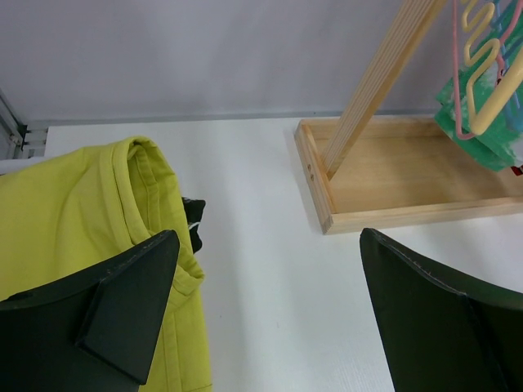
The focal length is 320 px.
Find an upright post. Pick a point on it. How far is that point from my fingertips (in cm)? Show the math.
Where the fingertips would meet: pixel (267, 237), depth ~ 14.9 cm
Upright post: pixel (380, 82), depth ~ 40.9 cm
Forward = object depth - fingertip depth = 40.9 - 14.9 = 26.0 cm
Right of the fingertips ~ 14.7 cm
Down from the fingertips ~ -16.7 cm
Total distance = sqrt(forward**2 + right**2 + down**2) = sqrt(26.0**2 + 14.7**2 + (-16.7)**2) = 34.2 cm
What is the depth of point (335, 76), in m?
0.687
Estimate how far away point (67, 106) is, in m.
0.598
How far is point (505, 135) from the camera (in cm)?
52.3
